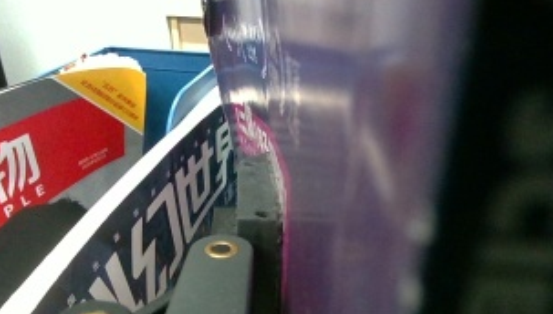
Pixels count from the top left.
Q: i need the depth for the point at (75, 205)
Use centimeters. Format: JSON
A: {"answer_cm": 22.4}
Q: How distant is the point at (93, 219) from the point at (119, 90) in centimeters? Format: JSON
A: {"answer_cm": 11.8}
Q: Straight-line distance, the point at (77, 79) to the point at (156, 267) in centimeters? Format: JSON
A: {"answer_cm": 11.0}
Q: The point at (75, 205) is how far from the point at (42, 157) in centimeters? Format: JSON
A: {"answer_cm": 4.1}
Q: Tell me how far into the scene the point at (93, 219) sits, measured from the camera. Use centimeters. Format: JSON
A: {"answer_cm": 11.9}
Q: Depth reading at the point at (119, 90) in centimeters? Format: JSON
A: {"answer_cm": 21.7}
Q: How far away from the viewer does the point at (77, 79) sit in centimeters? Format: JSON
A: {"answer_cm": 19.9}
Q: From the camera's point of view, which is nearer: the point at (115, 114) or the point at (42, 157)? Format: JSON
A: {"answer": "point at (42, 157)"}
